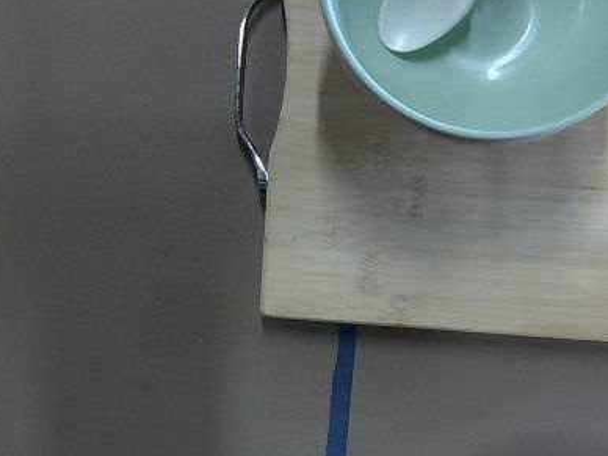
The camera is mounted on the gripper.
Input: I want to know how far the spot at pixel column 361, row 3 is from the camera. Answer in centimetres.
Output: Estimated at 31.0 cm.
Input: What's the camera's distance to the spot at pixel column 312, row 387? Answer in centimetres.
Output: About 35.5 cm from the camera.
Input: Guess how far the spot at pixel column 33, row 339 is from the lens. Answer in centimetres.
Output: 36.3 cm.
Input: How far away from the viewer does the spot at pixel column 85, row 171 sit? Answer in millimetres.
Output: Maybe 363 mm.
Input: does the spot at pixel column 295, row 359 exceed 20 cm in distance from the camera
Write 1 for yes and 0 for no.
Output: 1
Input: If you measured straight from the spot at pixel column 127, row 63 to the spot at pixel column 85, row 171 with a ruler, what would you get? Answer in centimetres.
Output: Somewhere around 5.7 cm.
